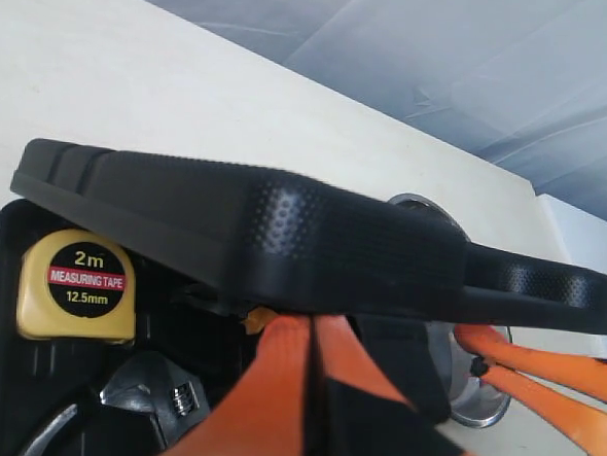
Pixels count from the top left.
Which of these is closer to the viewer: the spot at (133, 270) or the spot at (117, 49)? The spot at (133, 270), by the look of it.
How far does the camera sit from the spot at (249, 79)? Maybe 489 millimeters.
Which of the spot at (340, 147) and the spot at (502, 160) is at the greater distance from the camera? The spot at (502, 160) is farther.
I want to know how far the spot at (298, 119) is from the camera. It's 521 millimeters away.
what is distance between the spot at (298, 119) and the spot at (133, 270) Around 286 millimeters.
Now find how far the spot at (117, 49) is from the spot at (129, 374). 249 millimeters or so.
